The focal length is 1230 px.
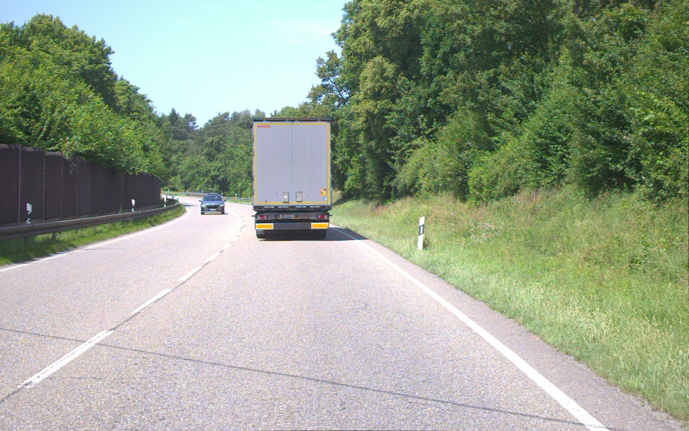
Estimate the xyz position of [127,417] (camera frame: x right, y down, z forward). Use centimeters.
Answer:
(-147, 140, 841)

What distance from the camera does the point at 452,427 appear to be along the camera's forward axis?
818cm

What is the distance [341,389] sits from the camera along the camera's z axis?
31.8ft

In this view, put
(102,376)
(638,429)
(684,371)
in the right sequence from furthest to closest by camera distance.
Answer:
1. (102,376)
2. (684,371)
3. (638,429)

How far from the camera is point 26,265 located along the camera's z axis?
26.5 m

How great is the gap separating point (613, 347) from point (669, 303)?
6244mm

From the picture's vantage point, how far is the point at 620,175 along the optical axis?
32.4 meters

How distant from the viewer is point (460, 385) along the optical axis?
10031 millimetres

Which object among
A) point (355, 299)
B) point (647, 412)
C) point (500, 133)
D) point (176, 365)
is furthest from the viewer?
point (500, 133)

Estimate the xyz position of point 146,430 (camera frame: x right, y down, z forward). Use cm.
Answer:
(-126, 141, 794)

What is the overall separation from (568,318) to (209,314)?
468 cm

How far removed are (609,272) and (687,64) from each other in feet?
23.4

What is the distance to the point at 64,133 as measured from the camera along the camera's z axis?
4984cm

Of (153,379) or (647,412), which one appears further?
(153,379)

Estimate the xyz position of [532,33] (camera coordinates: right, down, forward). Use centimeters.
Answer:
(752, -694, 4852)

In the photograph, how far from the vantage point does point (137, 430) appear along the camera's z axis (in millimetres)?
7962

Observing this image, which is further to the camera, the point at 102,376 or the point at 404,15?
the point at 404,15

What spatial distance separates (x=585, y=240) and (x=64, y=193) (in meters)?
23.7

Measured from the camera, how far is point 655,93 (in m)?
26.8

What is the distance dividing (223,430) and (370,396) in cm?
165

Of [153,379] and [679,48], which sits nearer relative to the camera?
[153,379]

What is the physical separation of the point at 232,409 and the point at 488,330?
5.64 meters

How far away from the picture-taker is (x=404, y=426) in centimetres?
817
